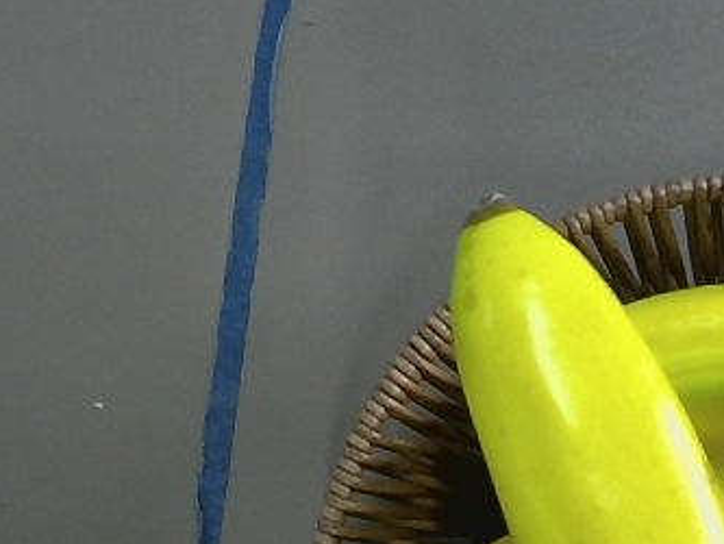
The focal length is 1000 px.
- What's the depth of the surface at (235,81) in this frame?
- Approx. 334 mm.
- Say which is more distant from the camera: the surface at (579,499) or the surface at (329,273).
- The surface at (329,273).
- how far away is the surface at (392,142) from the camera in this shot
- Approx. 319 mm.
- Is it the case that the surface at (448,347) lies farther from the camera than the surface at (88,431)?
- No.
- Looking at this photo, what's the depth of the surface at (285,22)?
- Approx. 333 mm.
